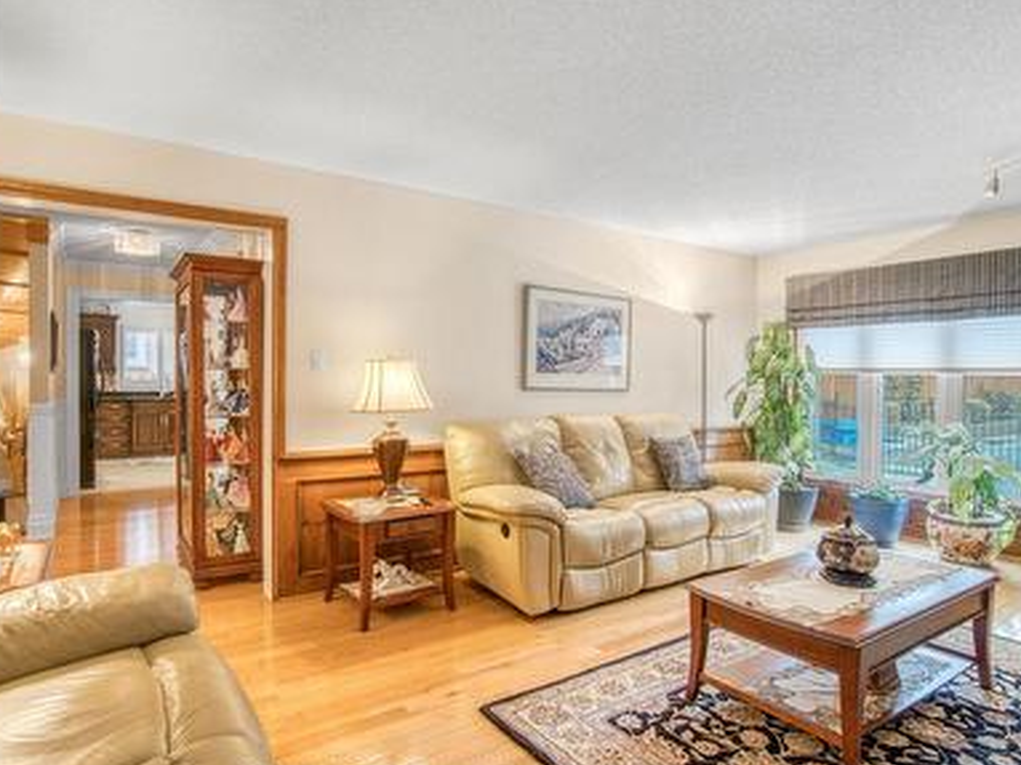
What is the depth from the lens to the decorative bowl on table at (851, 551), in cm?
231.1
